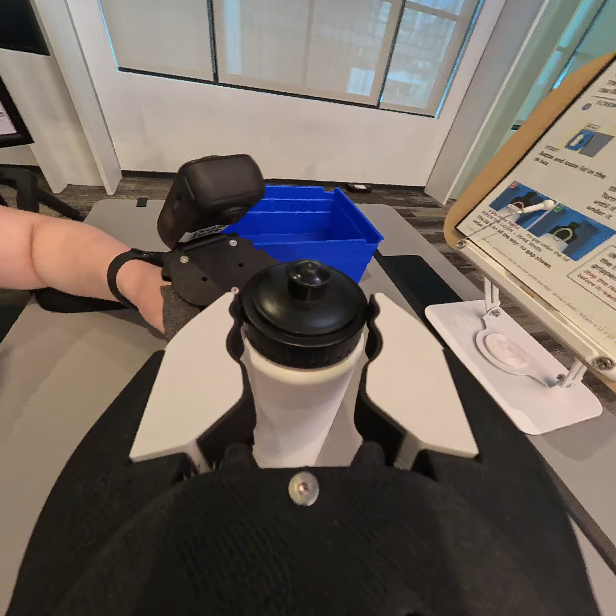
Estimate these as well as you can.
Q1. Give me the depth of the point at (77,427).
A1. The camera is 0.259 m from the point at (77,427).

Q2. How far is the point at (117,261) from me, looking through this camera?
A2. Roughly 0.273 m.

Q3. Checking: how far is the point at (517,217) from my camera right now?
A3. It's 0.313 m away.

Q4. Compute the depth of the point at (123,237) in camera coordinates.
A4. 0.496 m.

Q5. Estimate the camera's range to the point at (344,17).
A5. 2.127 m, roughly.

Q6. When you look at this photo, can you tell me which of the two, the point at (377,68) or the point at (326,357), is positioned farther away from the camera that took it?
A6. The point at (377,68) is further away.

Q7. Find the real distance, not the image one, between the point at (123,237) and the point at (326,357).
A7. Roughly 0.545 m.

